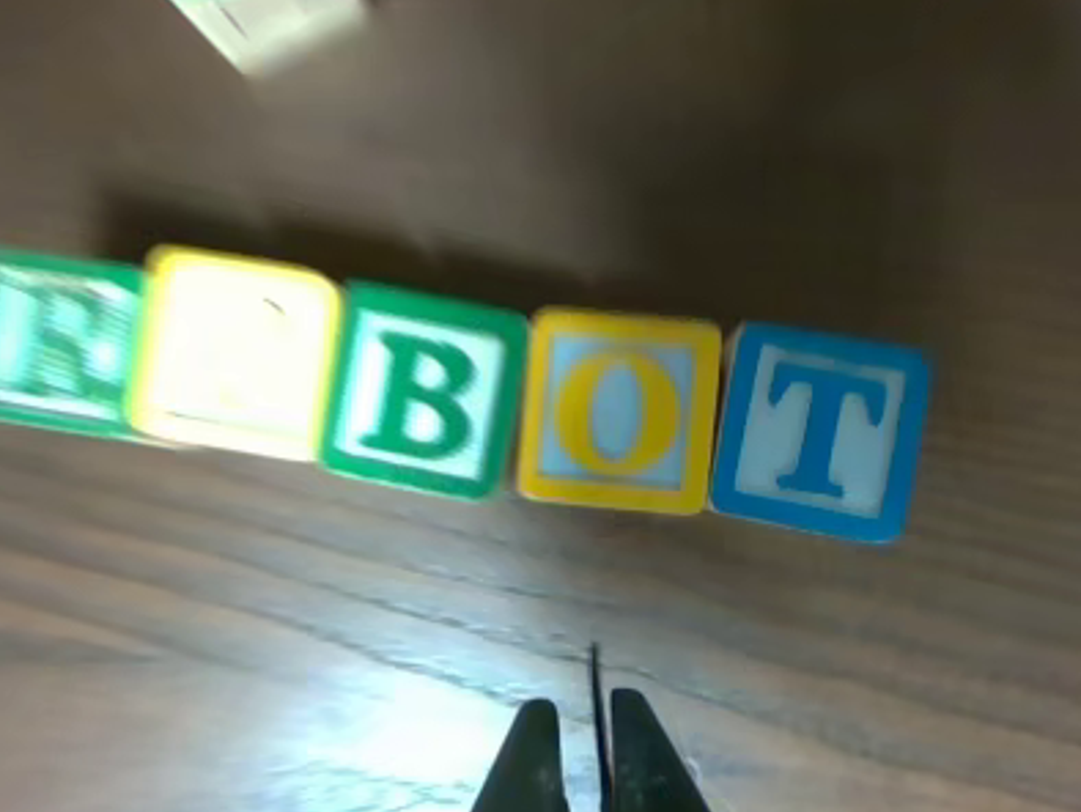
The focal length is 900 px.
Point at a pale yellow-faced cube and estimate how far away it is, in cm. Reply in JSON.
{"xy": [231, 379], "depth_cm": 14.2}
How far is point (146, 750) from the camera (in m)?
0.173
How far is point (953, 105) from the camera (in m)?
0.166
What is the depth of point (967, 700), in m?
0.166
